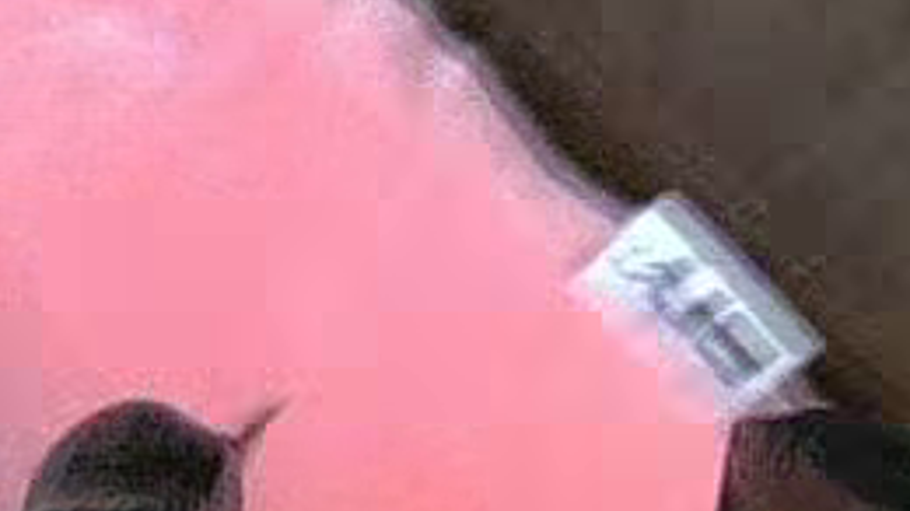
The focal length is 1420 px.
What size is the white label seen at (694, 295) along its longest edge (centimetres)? ~3.1 cm
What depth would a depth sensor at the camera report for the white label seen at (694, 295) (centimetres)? ~20.0 cm
